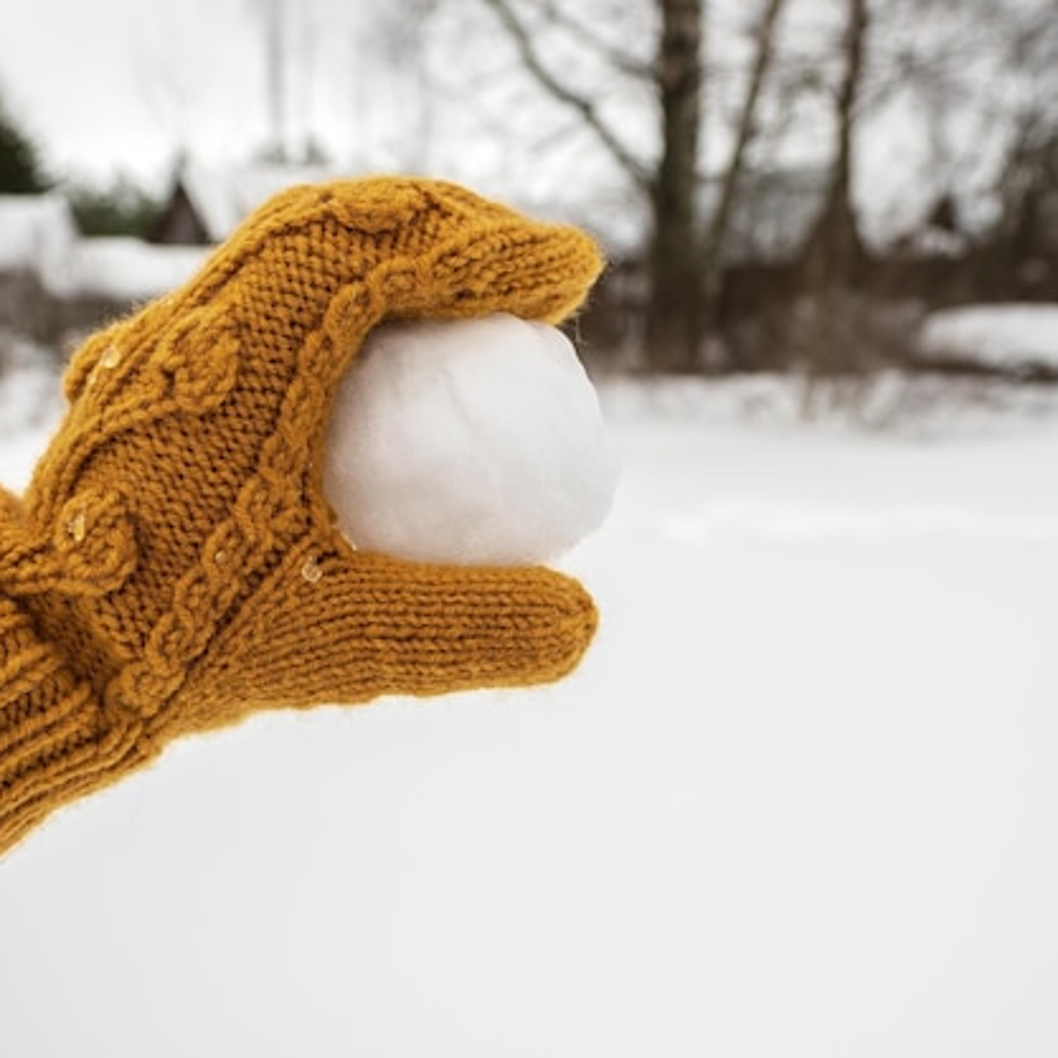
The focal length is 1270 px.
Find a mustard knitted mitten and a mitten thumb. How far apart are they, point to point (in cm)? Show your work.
Mustard knitted mitten: pixel (173, 544), depth ≈ 30.3 cm
Mitten thumb: pixel (389, 635), depth ≈ 31.8 cm
Difference across the image ≈ 5.6 cm
Depth difference = 31.8 − 30.3 = 1.5 cm
Straight-line distance = √(difference across the image² + depth difference²) = √(5.6² + 1.5²) = 5.8 cm
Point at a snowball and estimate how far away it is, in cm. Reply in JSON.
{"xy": [468, 445], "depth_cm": 31.6}
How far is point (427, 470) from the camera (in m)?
0.32
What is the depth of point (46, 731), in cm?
29.5
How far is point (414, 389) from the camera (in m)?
0.32
